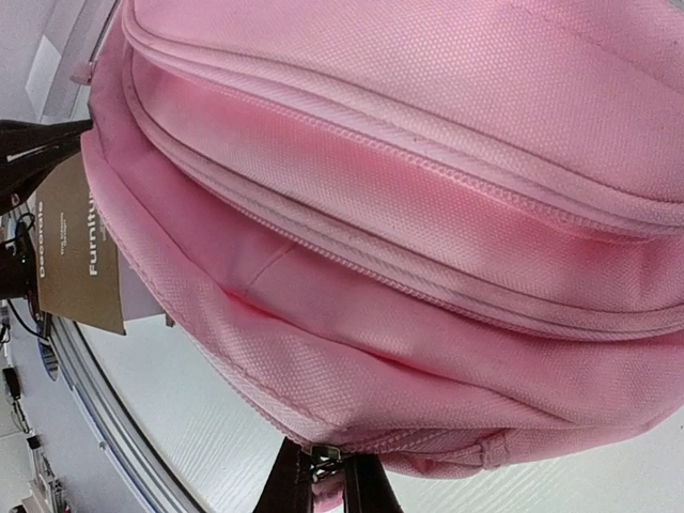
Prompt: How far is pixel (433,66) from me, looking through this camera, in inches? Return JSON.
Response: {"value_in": 2.6}

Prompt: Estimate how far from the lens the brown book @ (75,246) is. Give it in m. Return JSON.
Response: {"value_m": 0.249}

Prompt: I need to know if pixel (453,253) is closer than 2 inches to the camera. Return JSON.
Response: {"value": false}

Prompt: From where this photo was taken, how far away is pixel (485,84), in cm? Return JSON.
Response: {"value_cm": 6.2}

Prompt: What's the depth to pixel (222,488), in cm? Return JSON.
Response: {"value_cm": 24.6}

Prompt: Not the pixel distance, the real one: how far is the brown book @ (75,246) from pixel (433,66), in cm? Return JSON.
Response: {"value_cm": 29.7}

